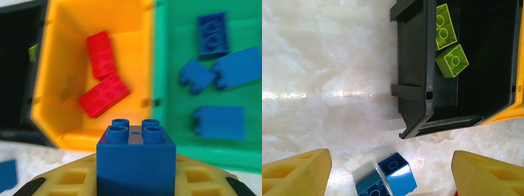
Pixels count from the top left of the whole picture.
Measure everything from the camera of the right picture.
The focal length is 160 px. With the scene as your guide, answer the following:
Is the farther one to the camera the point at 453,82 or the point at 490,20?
the point at 453,82

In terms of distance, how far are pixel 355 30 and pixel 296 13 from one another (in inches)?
2.35

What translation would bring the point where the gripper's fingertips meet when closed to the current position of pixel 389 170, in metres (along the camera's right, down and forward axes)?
(-0.002, 0.053, 0.103)

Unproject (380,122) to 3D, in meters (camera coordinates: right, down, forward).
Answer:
(-0.013, 0.030, 0.208)

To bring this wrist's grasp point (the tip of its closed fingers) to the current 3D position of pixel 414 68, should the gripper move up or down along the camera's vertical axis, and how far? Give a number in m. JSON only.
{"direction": "up", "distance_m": 0.065}

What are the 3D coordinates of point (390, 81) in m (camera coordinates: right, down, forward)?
(0.001, -0.022, 0.206)

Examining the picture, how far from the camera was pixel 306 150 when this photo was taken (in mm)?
178

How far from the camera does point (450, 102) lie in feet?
0.80

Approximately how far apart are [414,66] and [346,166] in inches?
5.71

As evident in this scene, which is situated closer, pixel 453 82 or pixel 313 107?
pixel 313 107

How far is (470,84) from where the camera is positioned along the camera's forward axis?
0.23m

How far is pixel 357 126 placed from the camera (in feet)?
0.65

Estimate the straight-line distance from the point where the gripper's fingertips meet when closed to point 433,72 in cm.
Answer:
7.9

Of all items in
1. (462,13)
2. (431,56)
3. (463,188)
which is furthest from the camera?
(462,13)

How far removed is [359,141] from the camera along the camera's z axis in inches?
7.88

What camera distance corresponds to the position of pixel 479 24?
0.678 feet

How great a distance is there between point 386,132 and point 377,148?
24mm

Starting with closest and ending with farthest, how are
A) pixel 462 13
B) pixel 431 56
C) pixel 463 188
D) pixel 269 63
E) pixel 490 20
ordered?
pixel 463 188 < pixel 431 56 < pixel 269 63 < pixel 490 20 < pixel 462 13

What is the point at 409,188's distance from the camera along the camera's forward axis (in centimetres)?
19.8

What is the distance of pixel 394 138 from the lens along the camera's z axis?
0.22 meters

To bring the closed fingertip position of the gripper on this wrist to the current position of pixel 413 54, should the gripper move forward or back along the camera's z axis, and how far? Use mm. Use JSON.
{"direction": "forward", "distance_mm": 68}

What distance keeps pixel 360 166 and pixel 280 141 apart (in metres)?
0.10

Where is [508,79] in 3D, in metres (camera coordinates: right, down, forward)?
(0.132, -0.023, 0.177)

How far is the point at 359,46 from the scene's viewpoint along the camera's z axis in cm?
18.7

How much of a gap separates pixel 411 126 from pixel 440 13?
14.7 cm

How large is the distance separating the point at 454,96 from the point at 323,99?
18.4 cm

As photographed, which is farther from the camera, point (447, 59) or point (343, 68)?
point (447, 59)
